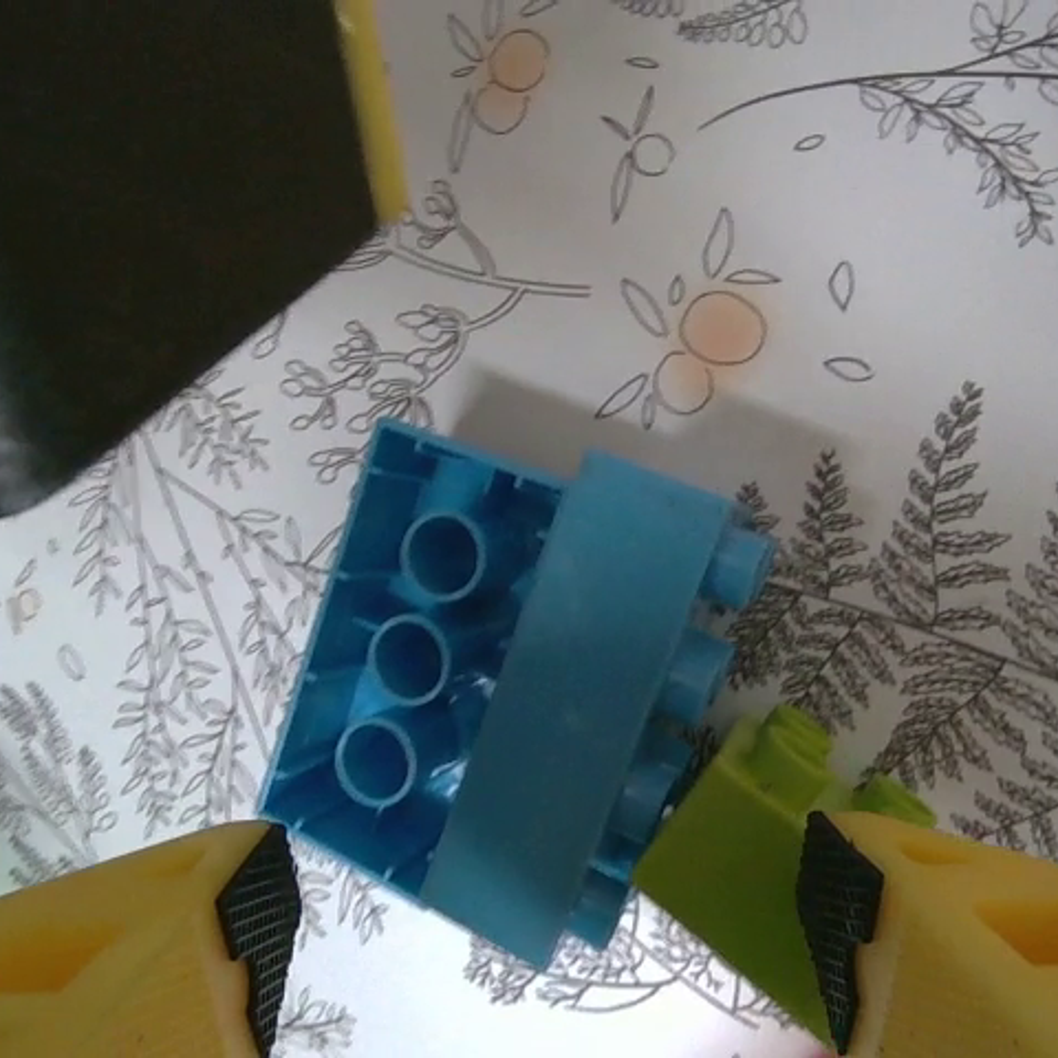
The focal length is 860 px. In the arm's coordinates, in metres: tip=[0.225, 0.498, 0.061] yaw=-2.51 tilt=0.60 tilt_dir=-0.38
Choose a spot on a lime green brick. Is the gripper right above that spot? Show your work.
Lime green brick: at (752, 847)
Where the gripper would land: (598, 810)
Gap right in the image: about 0.019 m
Gap up in the image: about -0.004 m
Image right, in the arm's axes = (cos(yaw), sin(yaw)) = (cos(-2.51), sin(-2.51)) = (-0.807, -0.590)
Image up, in the arm's axes = (-sin(yaw), cos(yaw)) = (0.590, -0.807)
Move = gap right * image right + gap up * image up = 0.019 * (-0.807, -0.590) + (-0.004) * (0.590, -0.807) = (-0.018, -0.008) m
New position = tip + move = (0.225, 0.498) + (-0.018, -0.008) = (0.207, 0.490) m
Length of the move = sqrt((-0.018)^2 + (-0.008)^2) = 0.01970 m
Lined up (within 0.02 m)? 0.01970 < 0.02, so yes
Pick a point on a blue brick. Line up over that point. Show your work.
Blue brick: at (490, 730)
Where the gripper would land: (598, 810)
Gap right in the image: about -0.014 m
Gap up in the image: about 0.009 m
Image right, in the arm's axes = (cos(yaw), sin(yaw)) = (cos(-2.51), sin(-2.51)) = (-0.807, -0.590)
Image up, in the arm's axes = (-sin(yaw), cos(yaw)) = (0.590, -0.807)
Move = gap right * image right + gap up * image up = -0.014 * (-0.807, -0.590) + 0.009 * (0.590, -0.807) = (0.017, 0.001) m
New position = tip + move = (0.225, 0.498) + (0.017, 0.001) = (0.242, 0.499) m
Length of the move = sqrt(0.017^2 + 0.001^2) = 0.017 m
Lined up before moving (within 0.02 m)? 0.017 < 0.02, so yes
